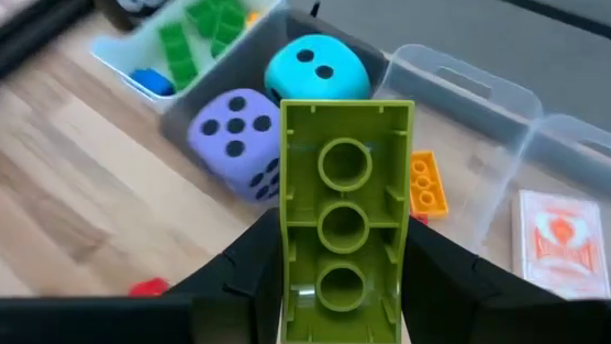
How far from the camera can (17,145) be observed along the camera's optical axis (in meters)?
0.422

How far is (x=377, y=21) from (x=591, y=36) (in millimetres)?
949

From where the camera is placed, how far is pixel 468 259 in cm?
7.3

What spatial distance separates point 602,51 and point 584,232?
5.603 ft

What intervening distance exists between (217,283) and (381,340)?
0.054 m

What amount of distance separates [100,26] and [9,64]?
0.410 ft

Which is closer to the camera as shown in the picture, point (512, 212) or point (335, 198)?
point (335, 198)

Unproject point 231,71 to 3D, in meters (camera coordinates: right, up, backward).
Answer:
(-0.077, 0.104, -0.368)

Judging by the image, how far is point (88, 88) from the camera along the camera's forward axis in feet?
1.491

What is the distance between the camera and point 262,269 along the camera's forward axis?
0.069 m

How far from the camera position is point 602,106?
1.407 meters

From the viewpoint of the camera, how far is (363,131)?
0.097 metres

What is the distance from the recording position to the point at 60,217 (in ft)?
1.242

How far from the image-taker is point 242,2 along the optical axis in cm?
45.1

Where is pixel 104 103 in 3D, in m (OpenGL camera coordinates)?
(-0.251, 0.085, -0.442)

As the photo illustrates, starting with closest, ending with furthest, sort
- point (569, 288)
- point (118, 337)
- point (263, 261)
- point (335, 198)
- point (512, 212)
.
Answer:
point (118, 337) → point (263, 261) → point (335, 198) → point (569, 288) → point (512, 212)

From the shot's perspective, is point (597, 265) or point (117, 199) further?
point (117, 199)

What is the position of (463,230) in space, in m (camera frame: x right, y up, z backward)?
(0.152, -0.056, -0.343)

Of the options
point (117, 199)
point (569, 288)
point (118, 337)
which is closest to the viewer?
point (118, 337)

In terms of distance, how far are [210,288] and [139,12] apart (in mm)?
499

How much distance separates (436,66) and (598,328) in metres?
0.346

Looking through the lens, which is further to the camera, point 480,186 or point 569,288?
point 480,186

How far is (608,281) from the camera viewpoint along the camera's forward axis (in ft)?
0.964
